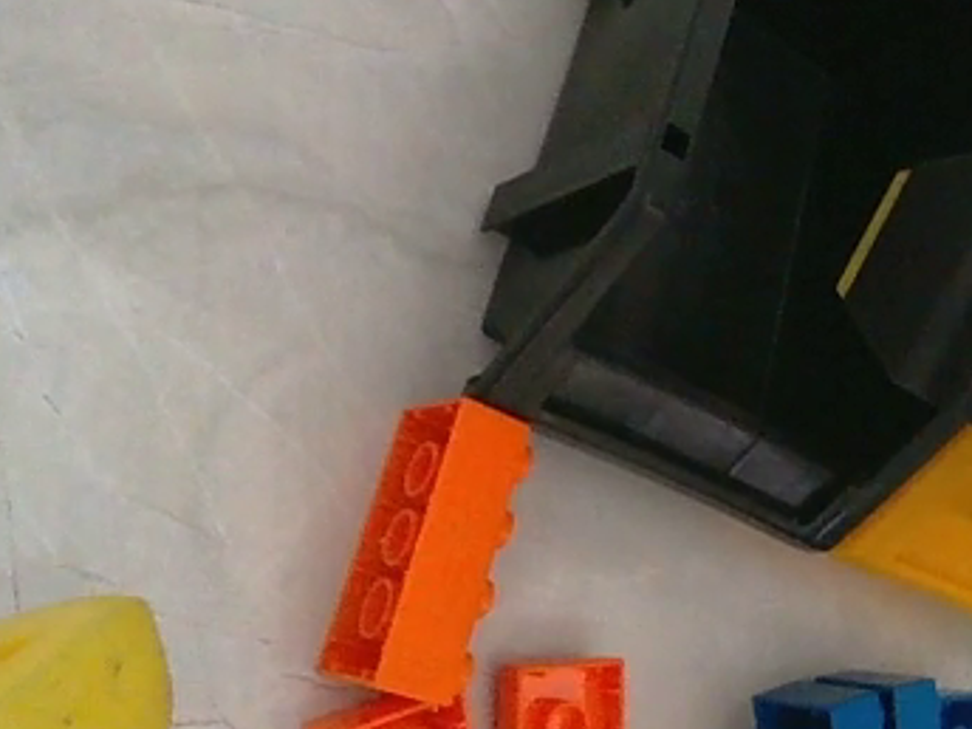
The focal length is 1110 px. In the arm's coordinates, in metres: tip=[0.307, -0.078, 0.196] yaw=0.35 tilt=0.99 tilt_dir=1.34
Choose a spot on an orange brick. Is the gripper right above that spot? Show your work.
Orange brick: at (425, 541)
Going straight down, the gripper lands at: (90, 623)
Gap right in the image ≈ 0.057 m
Gap up in the image ≈ 0.016 m
Image right, in the arm's axes = (cos(yaw), sin(yaw)) = (cos(0.35), sin(0.35)) = (0.939, 0.343)
Image up, in the arm's axes = (-sin(yaw), cos(yaw)) = (-0.343, 0.939)
Move = gap right × image right + gap up × image up = 0.057 × (0.939, 0.343) + 0.016 × (-0.343, 0.939) = (0.048, 0.035) m
Target = tip + move = (0.307, -0.078) + (0.048, 0.035) = (0.355, -0.043) m
Length of the move = √(0.048² + 0.035²) = 0.059 m
Lined up (within 0.02 m)? 0.059 ≥ 0.02, so no
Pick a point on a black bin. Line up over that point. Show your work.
Black bin: at (863, 91)
Going straight down, the gripper lands at: (90, 623)
Gap right in the image ≈ 0.219 m
Gap up in the image ≈ 0.170 m
Image right, in the arm's axes = (cos(yaw), sin(yaw)) = (cos(0.35), sin(0.35)) = (0.939, 0.343)
Image up, in the arm's axes = (-sin(yaw), cos(yaw)) = (-0.343, 0.939)
Move = gap right × image right + gap up × image up = 0.219 × (0.939, 0.343) + 0.170 × (-0.343, 0.939) = (0.147, 0.235) m
Target = tip + move = (0.307, -0.078) + (0.147, 0.235) = (0.454, 0.157) m
Length of the move = √(0.147² + 0.235²) = 0.277 m
Already lined up (within 0.02 m)? 0.277 ≥ 0.02, so no
